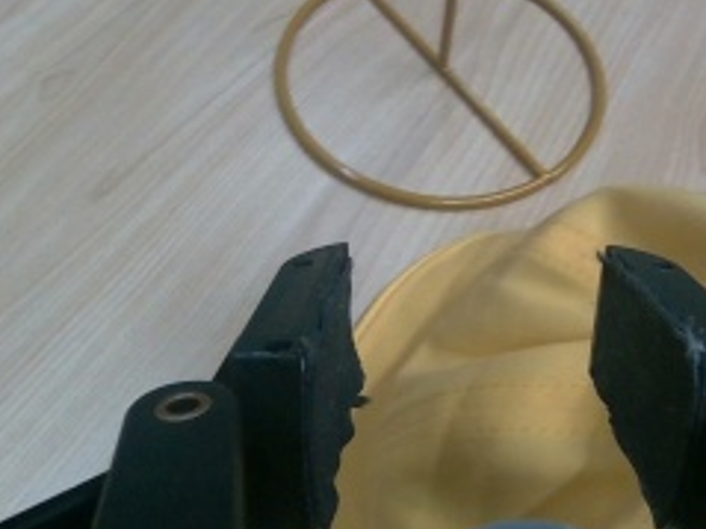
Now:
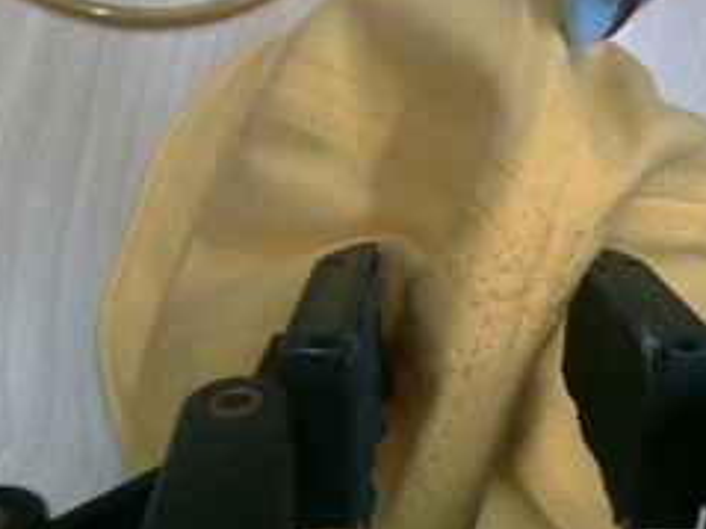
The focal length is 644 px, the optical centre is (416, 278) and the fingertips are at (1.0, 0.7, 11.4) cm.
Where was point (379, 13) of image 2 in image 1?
[637, 203]
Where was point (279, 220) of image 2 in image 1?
[519, 330]
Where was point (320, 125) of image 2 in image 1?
[572, 269]
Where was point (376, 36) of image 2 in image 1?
[629, 220]
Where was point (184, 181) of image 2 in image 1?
[409, 311]
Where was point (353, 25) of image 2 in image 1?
[610, 210]
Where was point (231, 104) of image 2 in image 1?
[460, 265]
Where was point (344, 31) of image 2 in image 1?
[601, 213]
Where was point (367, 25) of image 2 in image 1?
[623, 211]
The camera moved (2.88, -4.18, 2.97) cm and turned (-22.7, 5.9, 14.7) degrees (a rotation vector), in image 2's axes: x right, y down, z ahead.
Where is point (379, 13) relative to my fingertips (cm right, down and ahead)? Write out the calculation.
Match in image 1: (637, 203)
Lens distortion: small
With the camera's turn undone = (637, 203) rotated by (22.7, -5.9, -14.7) degrees = (528, -130)
Shift in x = 528 - 379 = 149 px
Pixels from centre = 528 - 416 = 112 px
Depth = (focal length * move right - pixels from centre * move ahead) / shift = (644 * 2.88 - 112 * 2.97) / 149 = (1854.72 - 332.64) / 149 = 1522.08 / 149 = 10.2 cm
Right of the camera = (x - centre x) * depth / focal length = (379 - 416) * 10.2 / 644 = -0.6 cm
Down from the camera = (y - centre y) * depth / focal length = (13 - 278) * 10.2 / 644 = -4.2 cm
Offset = (right, down, depth) - fingertips = (-0.6, -4.2, 10.2) - (1.0, 0.7, 11.4) = (-1.6, -4.9, -1.2) cm
Would closing now pinch that exact spot? no
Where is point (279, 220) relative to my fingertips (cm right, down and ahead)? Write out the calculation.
Match in image 1: (519, 330)
Lens distortion: small
With the camera's turn undone = (519, 330) rotated by (22.7, -5.9, -14.7) degrees = (432, 50)
Shift in y = 50 - 220 = -170 px
Pixels from centre = 50 - 278 = -228 px
Depth = (focal length * move down - pixels from centre * move ahead) / shift = (644 * (-4.18) - (-228) * 2.97) / (-170) = (-2691.92 - (-677.16)) / (-170) = -2014.76 / (-170) = 11.9 cm
Right of the camera = (x - centre x) * depth / focal length = (279 - 416) * 11.9 / 644 = -2.5 cm
Down from the camera = (y - centre y) * depth / focal length = (220 - 278) * 11.9 / 644 = -1.1 cm
Offset = (right, down, depth) - fingertips = (-2.5, -1.1, 11.9) - (1.0, 0.7, 11.4) = (-3.5, -1.8, 0.5) cm
Would closing now pinch that exact spot? maybe
